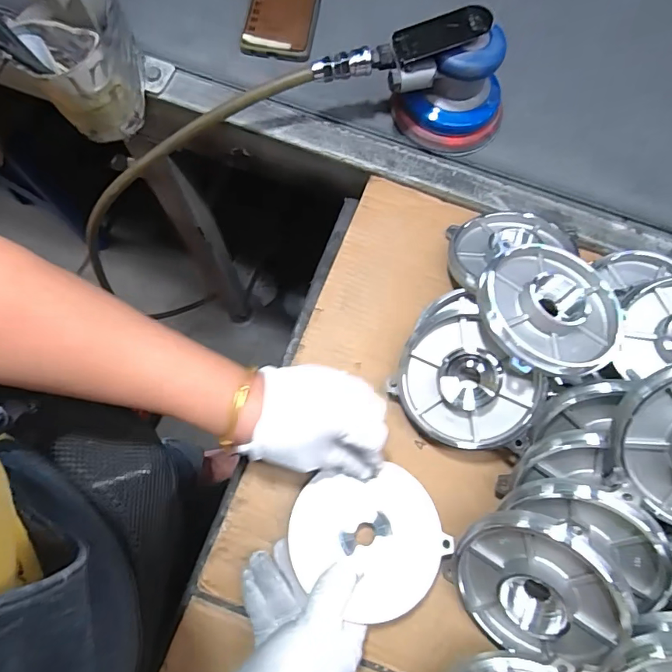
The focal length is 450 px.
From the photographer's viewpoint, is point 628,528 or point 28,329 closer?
point 28,329

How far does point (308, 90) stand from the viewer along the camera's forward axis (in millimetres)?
477

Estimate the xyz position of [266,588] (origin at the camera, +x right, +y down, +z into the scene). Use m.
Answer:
(-0.051, 0.185, 0.328)

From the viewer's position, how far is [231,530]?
35.5 centimetres

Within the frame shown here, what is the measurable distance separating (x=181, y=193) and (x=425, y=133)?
0.376 m

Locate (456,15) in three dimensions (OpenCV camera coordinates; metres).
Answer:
(0.108, -0.286, 0.400)

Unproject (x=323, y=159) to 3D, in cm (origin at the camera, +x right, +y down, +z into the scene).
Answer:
(-1.3, -18.5, 46.6)

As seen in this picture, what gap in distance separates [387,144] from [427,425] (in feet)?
0.959

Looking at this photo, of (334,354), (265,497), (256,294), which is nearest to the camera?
(265,497)

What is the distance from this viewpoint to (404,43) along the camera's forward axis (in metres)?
0.425

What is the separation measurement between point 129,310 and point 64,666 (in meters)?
0.192

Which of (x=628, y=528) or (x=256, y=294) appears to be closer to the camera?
(x=628, y=528)

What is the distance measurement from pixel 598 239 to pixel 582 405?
193 mm

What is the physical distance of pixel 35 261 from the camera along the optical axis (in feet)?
0.869

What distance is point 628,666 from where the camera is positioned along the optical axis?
266 millimetres

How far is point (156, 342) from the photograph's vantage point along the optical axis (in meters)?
0.293

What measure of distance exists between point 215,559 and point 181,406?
0.139 metres

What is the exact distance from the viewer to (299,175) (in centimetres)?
51.1

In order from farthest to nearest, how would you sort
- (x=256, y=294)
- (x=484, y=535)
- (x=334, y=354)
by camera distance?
(x=256, y=294), (x=334, y=354), (x=484, y=535)

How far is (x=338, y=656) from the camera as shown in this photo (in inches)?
11.12

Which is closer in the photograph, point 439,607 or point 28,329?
point 28,329

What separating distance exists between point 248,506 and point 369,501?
97 mm

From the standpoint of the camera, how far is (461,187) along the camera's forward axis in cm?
45.8
